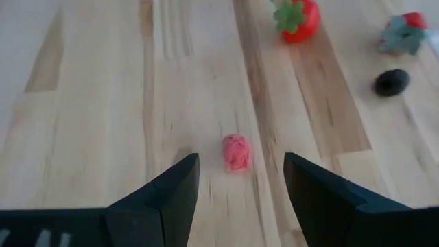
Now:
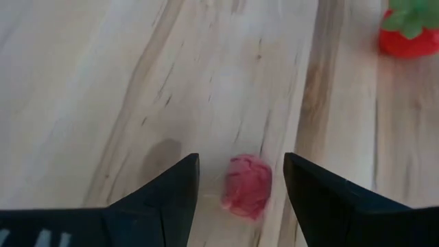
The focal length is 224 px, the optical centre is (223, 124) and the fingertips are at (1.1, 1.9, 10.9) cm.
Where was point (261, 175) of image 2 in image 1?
[240, 142]
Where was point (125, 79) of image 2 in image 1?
[140, 123]
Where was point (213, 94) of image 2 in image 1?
[196, 111]
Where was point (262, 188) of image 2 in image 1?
[243, 148]
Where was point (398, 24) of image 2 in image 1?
[284, 26]
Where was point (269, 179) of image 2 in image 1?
[246, 143]
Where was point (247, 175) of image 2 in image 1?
[232, 145]
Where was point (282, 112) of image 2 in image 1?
[242, 103]
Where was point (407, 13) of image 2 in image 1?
[286, 19]
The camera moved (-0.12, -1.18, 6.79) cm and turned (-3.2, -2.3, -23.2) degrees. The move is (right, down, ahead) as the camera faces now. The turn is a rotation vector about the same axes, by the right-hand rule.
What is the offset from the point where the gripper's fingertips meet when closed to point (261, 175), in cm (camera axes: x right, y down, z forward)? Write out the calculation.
Same point in image 1: (240, 142)
Lens distortion: small
Without the rotation = (240, 142) rotated by (3.2, 2.3, 23.2) degrees = (243, 137)
Disparity in y = 137 - 175 = -38 px
Pixels from centre = 137 - 124 = 13 px
Depth = (focal length · move down - pixels from centre · move ahead) / disparity = (224 · (-1.18) - 13 · 6.79) / (-38) = (-264.32 - 88.27) / (-38) = -352.59 / (-38) = 9.3 cm
Right of the camera = (x - centre x) · depth / focal length = (261 - 223) · 9.3 / 224 = 1.6 cm
Down from the camera = (y - centre y) · depth / focal length = (175 - 124) · 9.3 / 224 = 2.1 cm
Offset = (right, down, depth) - fingertips = (1.6, 2.1, 9.3) - (1.1, 1.9, 10.9) = (0.5, 0.2, -1.6) cm
If I closed now, would that point be between the fingertips? yes
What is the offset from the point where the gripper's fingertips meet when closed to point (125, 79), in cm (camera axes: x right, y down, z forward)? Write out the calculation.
Same point in image 1: (140, 123)
Lens distortion: small
Without the rotation = (140, 123) rotated by (3.2, 2.3, 23.2) degrees = (159, 80)
Disparity in x = 159 - 125 = 34 px
Pixels from centre = 159 - 223 = -64 px
Depth = (focal length · move right - pixels from centre · move ahead) / disparity = (224 · (-0.12) - (-64) · 6.79) / 34 = (-26.88 - (-434.56)) / 34 = 407.68 / 34 = 12.0 cm
Right of the camera = (x - centre x) · depth / focal length = (125 - 223) · 12.0 / 224 = -5.2 cm
Down from the camera = (y - centre y) · depth / focal length = (79 - 124) · 12.0 / 224 = -2.4 cm
Offset = (right, down, depth) - fingertips = (-5.2, -2.4, 12.0) - (1.1, 1.9, 10.9) = (-6.3, -4.3, 1.1) cm
If I closed now, would that point be between the fingertips? no
